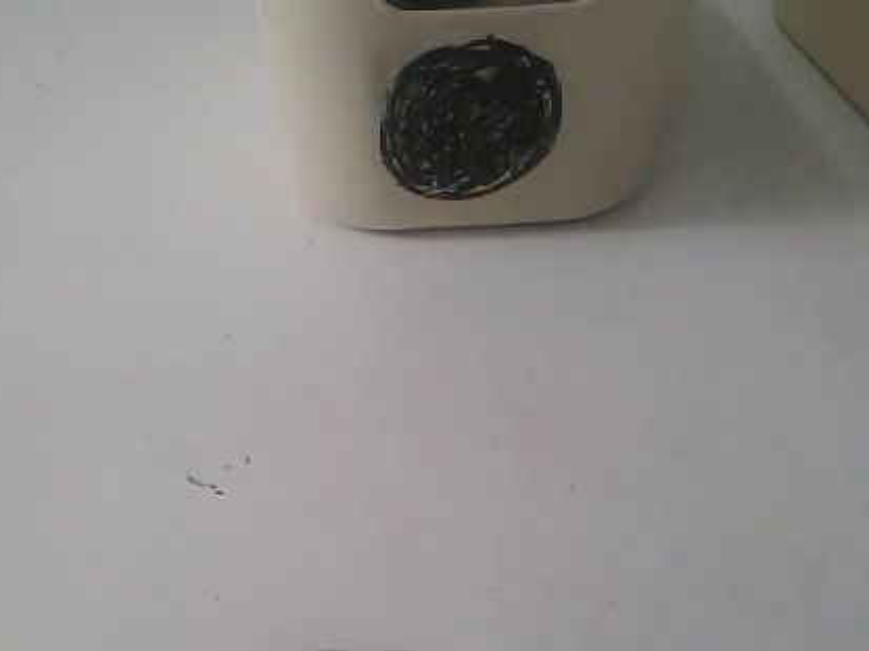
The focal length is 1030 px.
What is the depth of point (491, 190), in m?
0.408
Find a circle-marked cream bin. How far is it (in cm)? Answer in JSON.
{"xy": [517, 113], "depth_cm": 38.4}
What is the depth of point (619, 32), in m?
0.364
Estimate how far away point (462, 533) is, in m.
0.304
